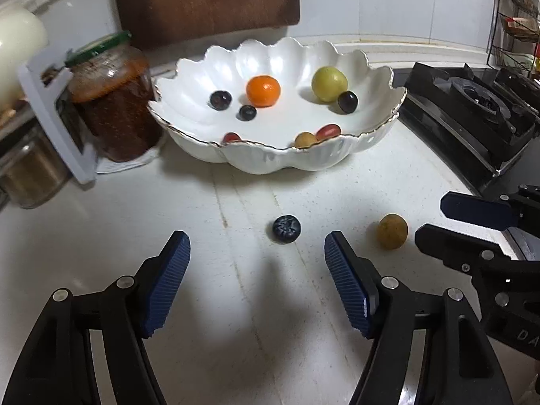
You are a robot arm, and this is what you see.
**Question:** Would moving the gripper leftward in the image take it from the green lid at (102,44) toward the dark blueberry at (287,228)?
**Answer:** no

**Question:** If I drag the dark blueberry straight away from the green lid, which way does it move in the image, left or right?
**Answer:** right

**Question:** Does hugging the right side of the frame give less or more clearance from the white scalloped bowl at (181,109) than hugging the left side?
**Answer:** more

